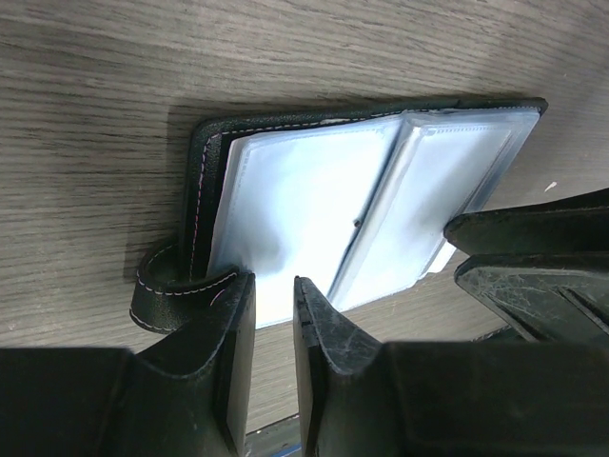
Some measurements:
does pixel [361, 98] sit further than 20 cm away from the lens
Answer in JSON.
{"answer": false}
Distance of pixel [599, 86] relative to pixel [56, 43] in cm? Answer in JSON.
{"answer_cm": 23.8}
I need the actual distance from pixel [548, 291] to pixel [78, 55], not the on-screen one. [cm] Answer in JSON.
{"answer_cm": 16.8}
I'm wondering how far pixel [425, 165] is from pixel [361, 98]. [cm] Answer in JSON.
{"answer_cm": 3.9}
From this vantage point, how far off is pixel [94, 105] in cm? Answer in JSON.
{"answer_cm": 8.6}
